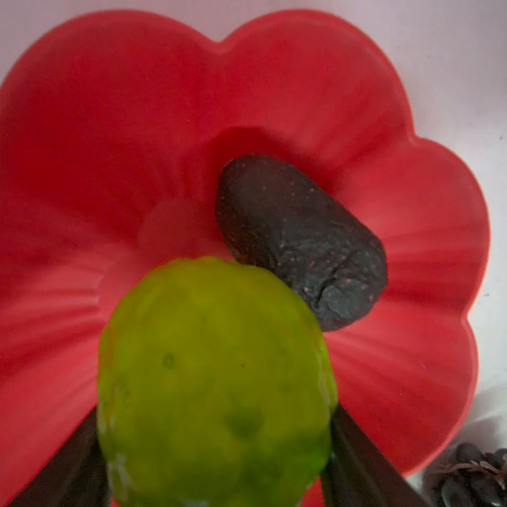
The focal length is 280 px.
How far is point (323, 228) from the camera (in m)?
0.12
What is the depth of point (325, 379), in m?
0.08
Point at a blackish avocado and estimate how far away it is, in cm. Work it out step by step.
Location: (290, 231)
Opposite edges: (219, 176), (375, 302)
Apparent size = √((375 - 219)² + (302 - 176)²) = 201 px
Physical size ≈ 8.9 cm
Distance = focal length · physical size / apparent size = 280 · 8.9 / 201 = 12.4 cm
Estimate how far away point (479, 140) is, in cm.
18.0
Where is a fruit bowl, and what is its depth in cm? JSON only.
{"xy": [129, 104], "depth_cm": 11.2}
